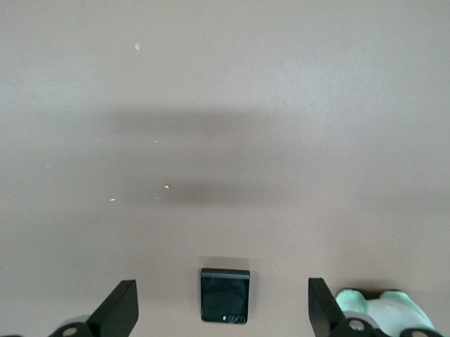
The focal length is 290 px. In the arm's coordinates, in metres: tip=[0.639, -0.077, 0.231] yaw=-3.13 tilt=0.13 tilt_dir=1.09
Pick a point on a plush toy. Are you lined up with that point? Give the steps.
Plush toy: pixel (393, 312)
Going straight down, the gripper lands at: (242, 183)
Offset right in the picture ~ 0.187 m
Offset up in the picture ~ -0.151 m
Picture right, in the arm's axes = (cos(yaw), sin(yaw)) = (cos(-3.13), sin(-3.13)) = (-1.000, -0.012)
Picture up, in the arm's axes = (-sin(yaw), cos(yaw)) = (0.012, -1.000)
Move = offset right * picture right + offset up * picture up = 0.187 * (-1.000, -0.012) + (-0.151) * (0.012, -1.000) = (-0.189, 0.149) m
New position = tip + move = (0.639, -0.077) + (-0.189, 0.149) = (0.450, 0.072) m
Distance to move = sqrt((-0.189)**2 + 0.149**2) = 0.241 m
Lined up (within 0.02 m)? 0.241 >= 0.02, so no
